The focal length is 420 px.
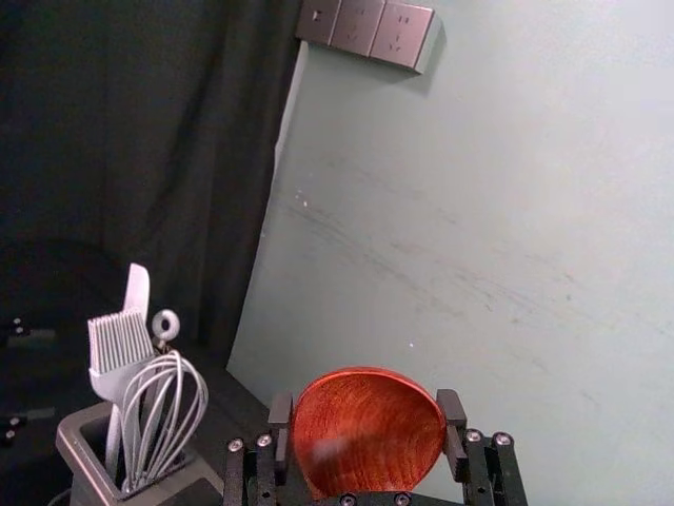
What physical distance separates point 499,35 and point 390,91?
7.55 inches

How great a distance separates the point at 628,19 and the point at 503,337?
466mm

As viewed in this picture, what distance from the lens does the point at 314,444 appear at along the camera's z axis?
0.498ft

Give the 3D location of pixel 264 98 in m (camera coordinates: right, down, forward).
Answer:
(-0.142, -0.309, 0.822)

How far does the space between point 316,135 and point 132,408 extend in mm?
678

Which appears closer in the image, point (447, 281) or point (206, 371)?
point (206, 371)

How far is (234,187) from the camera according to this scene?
2.874 ft

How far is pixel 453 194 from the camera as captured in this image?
68.5 centimetres

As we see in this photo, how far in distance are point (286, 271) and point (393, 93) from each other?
426mm

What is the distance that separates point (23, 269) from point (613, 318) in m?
0.899

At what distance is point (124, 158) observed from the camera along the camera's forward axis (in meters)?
0.757

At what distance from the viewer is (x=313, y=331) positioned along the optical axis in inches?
35.04

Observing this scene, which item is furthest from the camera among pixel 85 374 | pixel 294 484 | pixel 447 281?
pixel 447 281

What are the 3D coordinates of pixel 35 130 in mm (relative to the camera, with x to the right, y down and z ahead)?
(-477, -196, 651)

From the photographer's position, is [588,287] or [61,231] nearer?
[588,287]

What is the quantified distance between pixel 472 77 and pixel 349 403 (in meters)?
0.630

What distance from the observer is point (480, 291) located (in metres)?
0.676

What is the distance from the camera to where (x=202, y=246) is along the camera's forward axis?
918 mm

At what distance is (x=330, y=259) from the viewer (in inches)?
33.23

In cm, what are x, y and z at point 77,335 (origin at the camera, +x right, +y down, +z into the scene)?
(-35.9, 11.3, 57.1)

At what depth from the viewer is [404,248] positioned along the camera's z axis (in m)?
0.745

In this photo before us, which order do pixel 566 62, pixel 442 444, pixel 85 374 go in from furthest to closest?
pixel 566 62
pixel 85 374
pixel 442 444

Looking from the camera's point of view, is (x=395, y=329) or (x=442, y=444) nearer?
(x=442, y=444)
